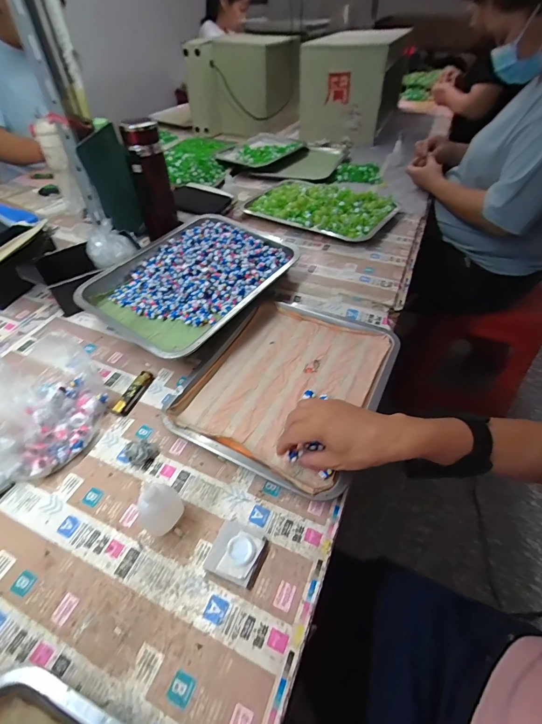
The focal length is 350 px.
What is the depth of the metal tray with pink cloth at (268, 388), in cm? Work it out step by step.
Opposite edges: (165, 410), (348, 481)
True span ≈ 29.4 cm
Apparent span = √((348 - 165)² + (481 - 410)²) = 196 px
Distance = focal length × true span / apparent span = 350 × 29.4 / 196 = 52.5 cm
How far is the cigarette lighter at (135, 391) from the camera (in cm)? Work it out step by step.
Opposite edges: (150, 372), (116, 415)
True span ≈ 8.0 cm
Apparent span = √((150 - 116)² + (415 - 372)²) = 55 px
Distance = focal length × true span / apparent span = 350 × 8.0 / 55 = 50.9 cm
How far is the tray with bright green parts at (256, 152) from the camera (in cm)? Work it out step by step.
Opposite edges: (216, 159), (307, 148)
True span ≈ 26.9 cm
Apparent span = √((307 - 216)² + (159 - 148)²) = 92 px
Distance = focal length × true span / apparent span = 350 × 26.9 / 92 = 102.3 cm
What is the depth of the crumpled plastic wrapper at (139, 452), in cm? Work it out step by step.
Opposite edges: (123, 453), (159, 453)
True span ≈ 4.6 cm
Apparent span = 159 - 123 = 36 px
Distance = focal length × true span / apparent span = 350 × 4.6 / 36 = 44.7 cm
